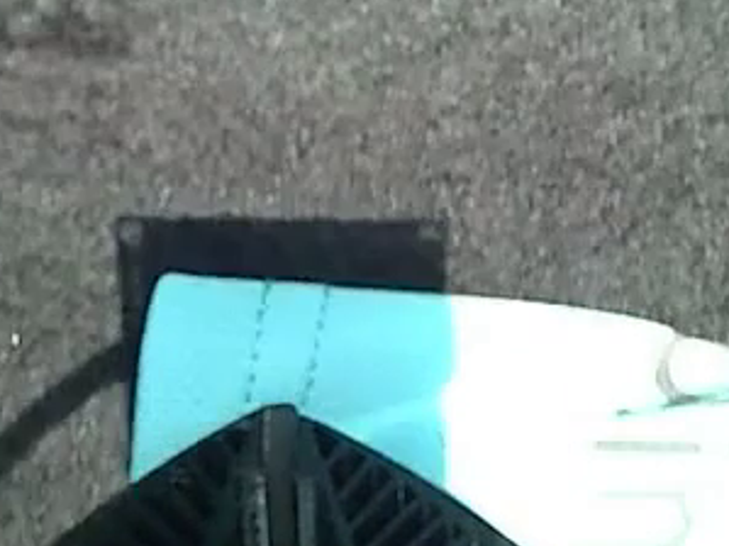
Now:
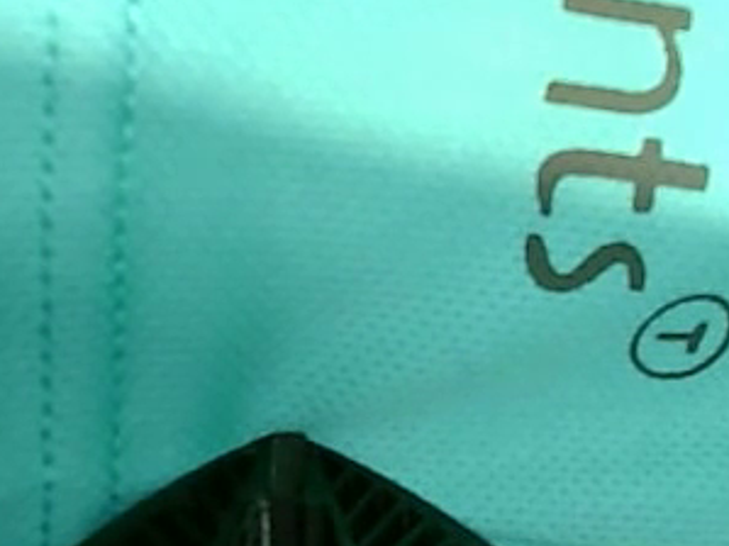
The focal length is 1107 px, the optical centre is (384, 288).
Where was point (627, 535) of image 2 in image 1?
out of view
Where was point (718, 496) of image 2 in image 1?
out of view
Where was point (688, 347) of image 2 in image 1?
out of view
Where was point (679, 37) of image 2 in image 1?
out of view
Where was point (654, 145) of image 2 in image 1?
out of view
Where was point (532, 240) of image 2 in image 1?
out of view
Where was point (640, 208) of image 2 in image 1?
out of view
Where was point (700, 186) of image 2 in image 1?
out of view
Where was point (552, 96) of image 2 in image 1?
out of view
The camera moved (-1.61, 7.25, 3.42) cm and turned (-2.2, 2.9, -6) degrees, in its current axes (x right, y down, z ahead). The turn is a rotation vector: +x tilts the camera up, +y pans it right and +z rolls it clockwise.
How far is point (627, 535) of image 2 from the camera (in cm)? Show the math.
Same point in image 1: out of view, so can't triangulate
Estimated depth ≈ 14.6 cm
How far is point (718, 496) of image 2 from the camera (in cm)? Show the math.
Same point in image 1: out of view, so can't triangulate
Estimated depth ≈ 14.5 cm
